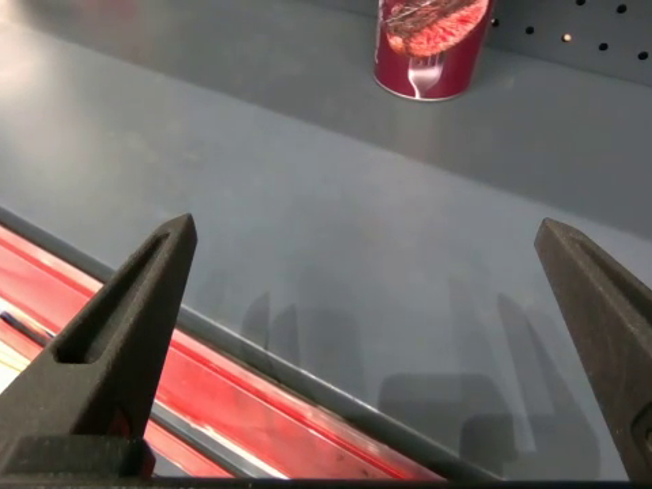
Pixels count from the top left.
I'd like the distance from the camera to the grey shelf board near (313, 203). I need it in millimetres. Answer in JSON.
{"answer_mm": 260}
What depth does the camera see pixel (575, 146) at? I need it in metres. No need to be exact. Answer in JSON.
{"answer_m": 0.29}
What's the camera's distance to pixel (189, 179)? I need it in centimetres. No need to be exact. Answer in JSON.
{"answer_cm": 28}
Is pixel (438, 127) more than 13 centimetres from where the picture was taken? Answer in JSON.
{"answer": true}
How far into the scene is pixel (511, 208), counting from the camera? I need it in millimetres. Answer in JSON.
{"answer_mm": 255}
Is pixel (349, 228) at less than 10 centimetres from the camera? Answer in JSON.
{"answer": false}
